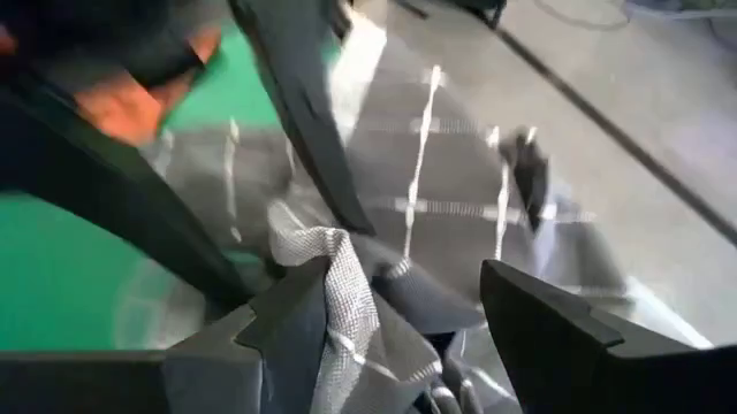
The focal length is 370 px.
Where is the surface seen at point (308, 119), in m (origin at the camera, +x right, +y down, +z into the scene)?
(-0.019, -0.026, 0.109)

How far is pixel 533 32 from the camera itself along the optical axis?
2042 millimetres

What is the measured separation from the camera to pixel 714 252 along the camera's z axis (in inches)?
54.53

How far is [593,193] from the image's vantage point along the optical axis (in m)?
1.49

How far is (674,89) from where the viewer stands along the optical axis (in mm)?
1852

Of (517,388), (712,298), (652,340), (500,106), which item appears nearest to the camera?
(652,340)

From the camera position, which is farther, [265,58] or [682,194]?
[682,194]

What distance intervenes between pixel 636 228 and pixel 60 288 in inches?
66.29

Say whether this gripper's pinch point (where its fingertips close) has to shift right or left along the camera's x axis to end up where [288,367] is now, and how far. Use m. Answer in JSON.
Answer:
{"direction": "left", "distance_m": 0.026}

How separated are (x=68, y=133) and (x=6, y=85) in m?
0.01

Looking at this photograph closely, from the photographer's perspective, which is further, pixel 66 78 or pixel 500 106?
pixel 500 106

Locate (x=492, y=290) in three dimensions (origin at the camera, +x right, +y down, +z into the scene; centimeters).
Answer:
(3.2, 2.2, 9.8)

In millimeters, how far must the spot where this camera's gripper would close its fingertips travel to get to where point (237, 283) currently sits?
50

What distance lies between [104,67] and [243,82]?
321mm

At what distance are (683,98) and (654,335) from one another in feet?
7.77

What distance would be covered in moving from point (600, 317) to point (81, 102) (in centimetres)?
14.3

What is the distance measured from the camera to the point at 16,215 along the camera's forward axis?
30.4cm

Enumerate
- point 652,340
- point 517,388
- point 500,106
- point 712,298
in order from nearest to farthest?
point 652,340
point 517,388
point 712,298
point 500,106

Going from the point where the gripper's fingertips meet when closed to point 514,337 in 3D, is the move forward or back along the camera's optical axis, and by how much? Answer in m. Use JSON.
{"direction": "back", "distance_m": 0.023}

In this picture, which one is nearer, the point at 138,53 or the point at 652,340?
the point at 652,340

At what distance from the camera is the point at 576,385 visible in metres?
0.07

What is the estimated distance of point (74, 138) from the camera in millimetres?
88

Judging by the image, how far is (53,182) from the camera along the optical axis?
90 millimetres

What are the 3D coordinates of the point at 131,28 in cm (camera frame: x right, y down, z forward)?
(-6.6, -5.0, 10.2)

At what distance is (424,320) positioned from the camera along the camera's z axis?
11.9 cm

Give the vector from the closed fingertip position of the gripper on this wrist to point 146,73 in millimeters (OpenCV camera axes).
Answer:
(-83, -62, 10)
